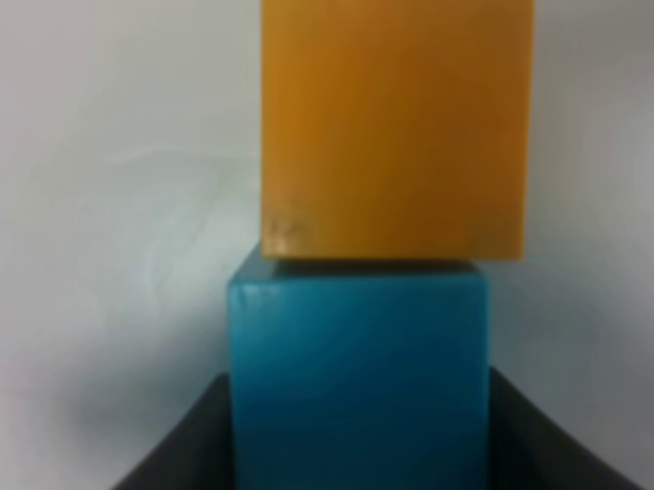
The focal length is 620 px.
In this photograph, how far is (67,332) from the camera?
127 mm

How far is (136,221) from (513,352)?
0.080m

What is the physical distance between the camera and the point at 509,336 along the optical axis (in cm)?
12.4

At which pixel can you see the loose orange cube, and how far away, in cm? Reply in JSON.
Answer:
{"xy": [395, 121], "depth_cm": 9.2}

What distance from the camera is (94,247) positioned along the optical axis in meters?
0.126

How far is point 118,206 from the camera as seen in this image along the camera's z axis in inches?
4.92

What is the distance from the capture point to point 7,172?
0.125m

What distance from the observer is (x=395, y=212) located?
9.4cm

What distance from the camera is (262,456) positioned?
0.102 meters

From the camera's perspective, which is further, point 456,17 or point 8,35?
point 8,35

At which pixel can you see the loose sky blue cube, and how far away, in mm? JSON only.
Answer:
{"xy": [358, 378], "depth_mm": 99}

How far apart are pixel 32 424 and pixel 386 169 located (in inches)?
3.61

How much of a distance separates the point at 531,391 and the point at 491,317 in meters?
0.017

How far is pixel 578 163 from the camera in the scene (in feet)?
0.395

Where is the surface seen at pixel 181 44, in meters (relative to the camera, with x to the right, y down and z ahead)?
(-0.029, -0.039, 0.122)

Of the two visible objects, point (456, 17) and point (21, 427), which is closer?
point (456, 17)

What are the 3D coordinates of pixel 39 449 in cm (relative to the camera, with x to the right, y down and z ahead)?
(-6.0, 4.2, 12.9)

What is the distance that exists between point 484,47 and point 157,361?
3.37 inches
